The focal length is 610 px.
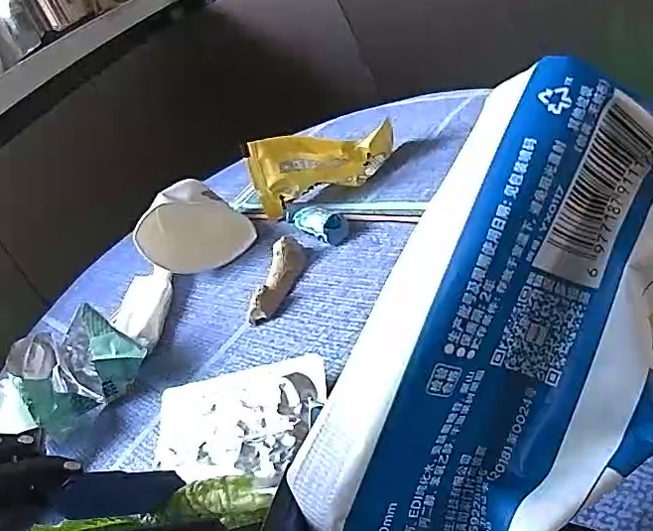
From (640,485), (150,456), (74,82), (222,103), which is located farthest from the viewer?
(222,103)

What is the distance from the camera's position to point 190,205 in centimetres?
41.2

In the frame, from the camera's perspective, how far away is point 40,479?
0.207m

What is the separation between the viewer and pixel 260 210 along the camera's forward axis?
0.478 metres

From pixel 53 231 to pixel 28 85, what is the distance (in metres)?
0.227

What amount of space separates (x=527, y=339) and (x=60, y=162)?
2.908 ft

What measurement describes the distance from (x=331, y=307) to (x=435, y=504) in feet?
0.754

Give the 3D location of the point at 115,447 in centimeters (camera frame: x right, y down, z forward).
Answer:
(-12.0, 9.7, 31.5)

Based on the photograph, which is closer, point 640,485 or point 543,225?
point 543,225

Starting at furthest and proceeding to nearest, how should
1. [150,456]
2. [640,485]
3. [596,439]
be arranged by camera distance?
1. [150,456]
2. [640,485]
3. [596,439]

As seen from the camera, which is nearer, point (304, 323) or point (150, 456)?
point (150, 456)

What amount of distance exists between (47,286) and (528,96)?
80.5cm

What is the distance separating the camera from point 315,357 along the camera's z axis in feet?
0.944

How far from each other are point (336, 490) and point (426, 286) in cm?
3.6

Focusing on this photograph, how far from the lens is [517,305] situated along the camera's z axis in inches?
3.64

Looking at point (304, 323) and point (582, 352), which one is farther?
point (304, 323)

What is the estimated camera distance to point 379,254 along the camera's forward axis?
34.1cm

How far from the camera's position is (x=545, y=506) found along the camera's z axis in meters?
0.087

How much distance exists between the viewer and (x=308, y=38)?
3.850ft

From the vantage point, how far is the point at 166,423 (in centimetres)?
30.3

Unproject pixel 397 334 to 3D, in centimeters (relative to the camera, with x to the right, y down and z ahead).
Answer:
(1.1, 1.1, 9.5)

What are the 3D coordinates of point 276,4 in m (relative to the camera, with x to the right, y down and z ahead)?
(-0.112, -0.526, 1.149)

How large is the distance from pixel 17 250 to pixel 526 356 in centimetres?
79.4
